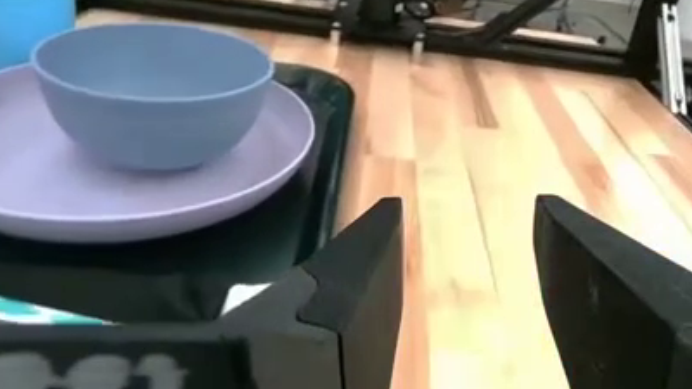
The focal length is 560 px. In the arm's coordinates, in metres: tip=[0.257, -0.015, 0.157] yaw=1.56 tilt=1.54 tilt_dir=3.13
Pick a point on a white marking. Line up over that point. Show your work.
White marking: pixel (32, 379)
Going straight down, the gripper lands: below the picture
Gap right in the picture ≈ -0.039 m
Gap up in the picture ≈ -0.068 m (measured in the arm's xy plane; from this camera angle, the point appears above the landing spot)
Picture right, in the arm's axes = (cos(yaw), sin(yaw)) = (cos(1.56), sin(1.56)) = (0.011, 1.000)
Picture up, in the arm's axes = (-sin(yaw), cos(yaw)) = (-1.000, 0.011)
Move = gap right × picture right + gap up × picture up = -0.039 × (0.011, 1.000) + (-0.068) × (-1.000, 0.011) = (0.068, -0.040) m
Goal = tip + move = (0.257, -0.015) + (0.068, -0.040) = (0.325, -0.055) m
Length of the move = √(0.068² + (-0.040)²) = 0.079 m
Lined up already (within 0.02 m)? 0.079 ≥ 0.02, so no
